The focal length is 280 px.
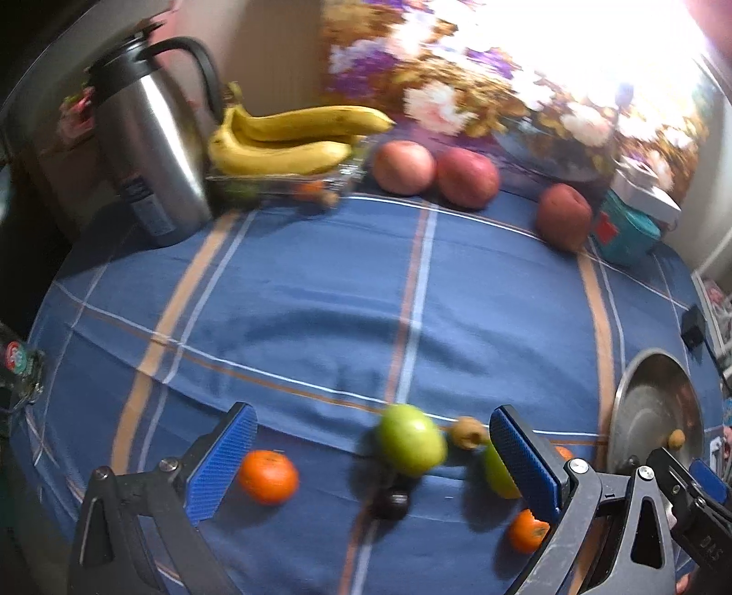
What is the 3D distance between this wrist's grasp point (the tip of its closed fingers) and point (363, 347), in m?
0.09

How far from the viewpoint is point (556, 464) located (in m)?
0.07

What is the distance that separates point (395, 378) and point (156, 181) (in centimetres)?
30.8

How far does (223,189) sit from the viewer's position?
275 millimetres

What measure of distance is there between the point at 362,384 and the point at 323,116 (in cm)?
26.5

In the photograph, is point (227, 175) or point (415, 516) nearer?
point (415, 516)

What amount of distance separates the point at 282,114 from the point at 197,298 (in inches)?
8.57

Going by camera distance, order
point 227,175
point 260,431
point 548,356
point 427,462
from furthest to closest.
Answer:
1. point 227,175
2. point 548,356
3. point 260,431
4. point 427,462

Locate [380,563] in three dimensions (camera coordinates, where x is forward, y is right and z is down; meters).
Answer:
(0.139, 0.007, 0.165)

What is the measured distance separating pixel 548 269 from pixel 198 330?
353 millimetres

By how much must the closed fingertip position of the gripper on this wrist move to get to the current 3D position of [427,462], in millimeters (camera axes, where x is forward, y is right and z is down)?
(18, 34, 48)

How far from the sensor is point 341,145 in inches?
9.93

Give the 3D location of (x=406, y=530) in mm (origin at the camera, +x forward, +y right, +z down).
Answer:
(152, 24, 141)

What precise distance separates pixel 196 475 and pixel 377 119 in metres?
0.31

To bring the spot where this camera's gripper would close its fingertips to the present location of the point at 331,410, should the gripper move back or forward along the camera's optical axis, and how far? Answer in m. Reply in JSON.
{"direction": "forward", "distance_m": 0.061}

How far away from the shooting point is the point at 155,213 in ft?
0.76

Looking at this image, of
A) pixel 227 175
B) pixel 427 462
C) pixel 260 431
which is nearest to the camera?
pixel 427 462

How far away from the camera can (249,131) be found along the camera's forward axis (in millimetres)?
249

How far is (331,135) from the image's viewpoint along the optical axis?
253 mm

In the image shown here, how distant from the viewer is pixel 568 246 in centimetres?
25.7

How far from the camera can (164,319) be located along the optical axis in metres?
0.22

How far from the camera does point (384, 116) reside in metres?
0.23

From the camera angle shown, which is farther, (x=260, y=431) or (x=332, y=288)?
(x=332, y=288)

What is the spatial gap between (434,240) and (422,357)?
4.92 inches

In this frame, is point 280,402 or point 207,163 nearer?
point 280,402

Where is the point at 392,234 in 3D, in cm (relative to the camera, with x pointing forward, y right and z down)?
(27.2, 2.2, -8.8)

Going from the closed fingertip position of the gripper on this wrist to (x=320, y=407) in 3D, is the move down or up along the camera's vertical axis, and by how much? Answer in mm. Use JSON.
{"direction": "down", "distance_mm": 27}
